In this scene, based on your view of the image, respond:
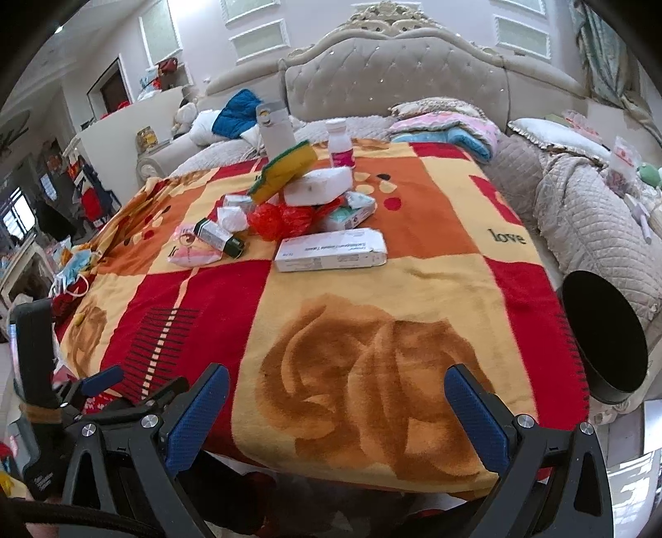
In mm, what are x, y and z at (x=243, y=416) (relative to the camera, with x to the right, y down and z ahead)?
(-76, 105, 191)

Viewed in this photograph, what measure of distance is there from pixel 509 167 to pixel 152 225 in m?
1.33

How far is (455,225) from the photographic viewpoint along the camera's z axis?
0.30 metres

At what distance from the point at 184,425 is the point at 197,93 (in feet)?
8.30

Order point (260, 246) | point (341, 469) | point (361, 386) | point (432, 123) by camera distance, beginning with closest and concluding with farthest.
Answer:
point (341, 469)
point (361, 386)
point (260, 246)
point (432, 123)

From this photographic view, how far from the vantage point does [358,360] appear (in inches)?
8.28

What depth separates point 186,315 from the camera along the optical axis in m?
0.28

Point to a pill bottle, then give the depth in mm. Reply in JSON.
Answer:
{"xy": [339, 143], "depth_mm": 434}

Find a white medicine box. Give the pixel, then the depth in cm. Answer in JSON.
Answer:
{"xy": [331, 250], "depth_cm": 28.1}

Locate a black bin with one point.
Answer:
[604, 335]

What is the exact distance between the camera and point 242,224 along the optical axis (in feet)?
1.10

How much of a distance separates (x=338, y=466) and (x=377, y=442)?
0.04m

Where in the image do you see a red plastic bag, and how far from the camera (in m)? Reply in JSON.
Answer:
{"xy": [281, 219], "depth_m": 0.291}

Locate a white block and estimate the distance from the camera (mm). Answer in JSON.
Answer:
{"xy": [319, 188], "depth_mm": 263}

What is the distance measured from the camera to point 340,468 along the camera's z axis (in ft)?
0.53

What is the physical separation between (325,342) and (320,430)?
0.08 metres

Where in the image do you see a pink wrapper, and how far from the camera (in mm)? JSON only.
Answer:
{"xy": [193, 250], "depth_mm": 329}

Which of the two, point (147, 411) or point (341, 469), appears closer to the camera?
point (147, 411)

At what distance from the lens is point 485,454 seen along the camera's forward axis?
0.07m

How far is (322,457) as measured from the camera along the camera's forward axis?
0.542ft

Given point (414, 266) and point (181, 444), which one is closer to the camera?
point (181, 444)

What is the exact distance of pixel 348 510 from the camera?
1.485 feet

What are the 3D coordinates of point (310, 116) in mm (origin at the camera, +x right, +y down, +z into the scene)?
(-149, -1183, 1410)
